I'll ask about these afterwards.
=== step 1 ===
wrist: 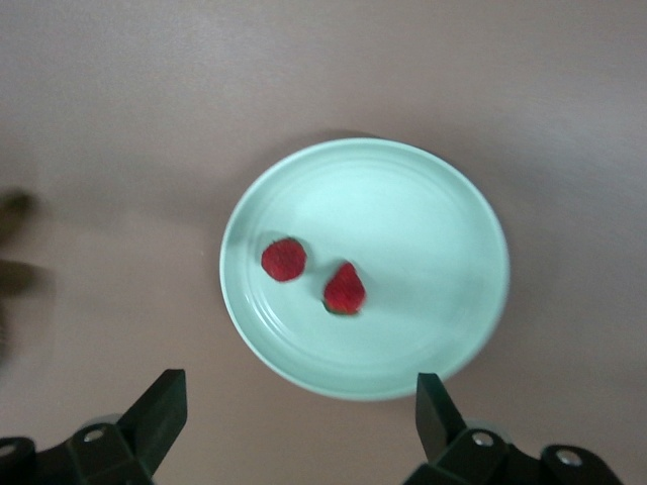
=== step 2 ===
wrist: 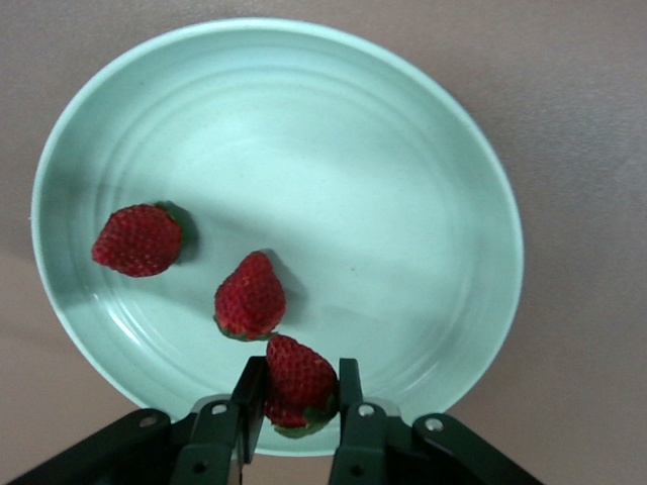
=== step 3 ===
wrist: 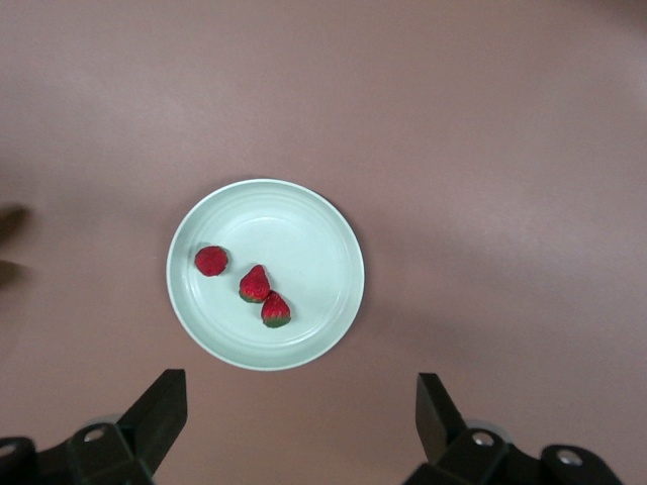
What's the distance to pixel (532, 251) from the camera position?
422 mm.
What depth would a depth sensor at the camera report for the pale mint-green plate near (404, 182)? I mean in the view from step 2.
159 mm.
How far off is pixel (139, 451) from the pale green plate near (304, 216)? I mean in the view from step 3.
307 mm.
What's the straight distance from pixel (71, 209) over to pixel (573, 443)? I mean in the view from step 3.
627 mm.
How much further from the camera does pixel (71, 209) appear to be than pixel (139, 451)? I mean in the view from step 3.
290 mm.
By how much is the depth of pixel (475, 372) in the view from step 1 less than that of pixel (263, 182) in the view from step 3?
59 mm.
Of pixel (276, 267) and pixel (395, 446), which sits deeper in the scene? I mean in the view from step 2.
Pixel (276, 267).
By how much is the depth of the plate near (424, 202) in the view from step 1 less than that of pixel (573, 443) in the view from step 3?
194 mm.
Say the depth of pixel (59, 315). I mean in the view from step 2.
173 mm.
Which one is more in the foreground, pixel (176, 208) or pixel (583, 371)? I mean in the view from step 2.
Pixel (176, 208).
